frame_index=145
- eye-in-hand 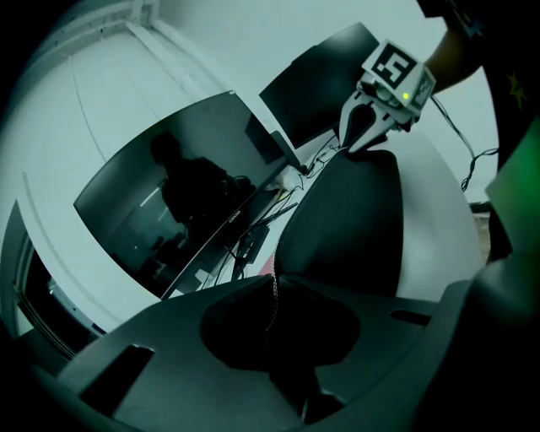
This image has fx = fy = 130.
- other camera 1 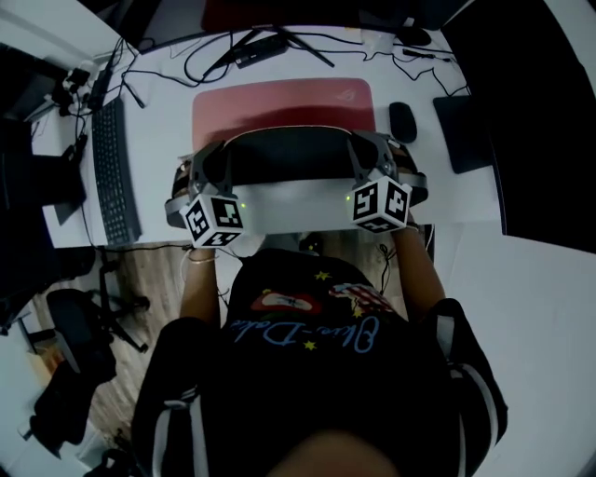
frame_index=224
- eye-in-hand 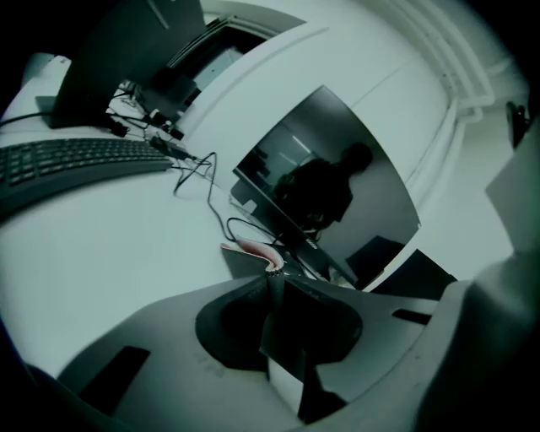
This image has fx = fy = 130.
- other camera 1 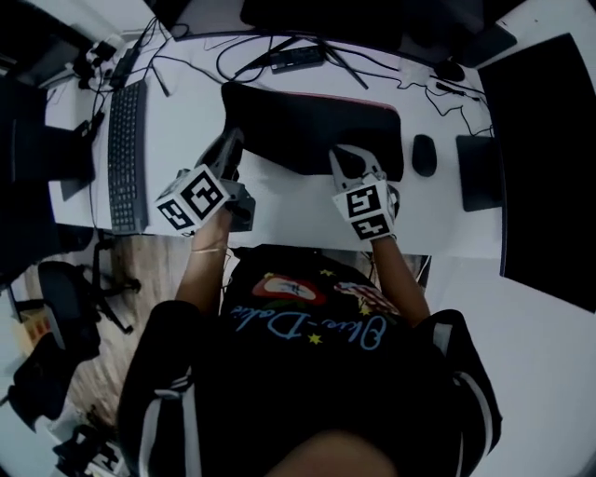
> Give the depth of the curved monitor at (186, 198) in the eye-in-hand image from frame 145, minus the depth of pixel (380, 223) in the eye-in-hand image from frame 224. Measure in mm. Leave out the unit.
-50
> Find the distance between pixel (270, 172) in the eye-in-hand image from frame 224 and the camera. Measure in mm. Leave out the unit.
331
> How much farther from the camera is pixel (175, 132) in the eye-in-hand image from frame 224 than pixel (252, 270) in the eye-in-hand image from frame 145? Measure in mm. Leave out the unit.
50
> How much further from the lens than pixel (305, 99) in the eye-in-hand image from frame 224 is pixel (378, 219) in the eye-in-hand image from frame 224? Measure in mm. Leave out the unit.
64
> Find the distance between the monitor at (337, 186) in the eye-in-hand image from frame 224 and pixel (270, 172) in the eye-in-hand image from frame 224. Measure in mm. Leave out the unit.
190
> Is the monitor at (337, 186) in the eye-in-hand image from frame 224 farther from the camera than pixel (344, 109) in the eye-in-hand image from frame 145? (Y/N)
Y
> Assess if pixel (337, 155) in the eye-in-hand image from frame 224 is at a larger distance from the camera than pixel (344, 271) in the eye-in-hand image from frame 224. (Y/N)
N
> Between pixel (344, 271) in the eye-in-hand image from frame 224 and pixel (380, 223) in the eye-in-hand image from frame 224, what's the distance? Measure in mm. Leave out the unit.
201
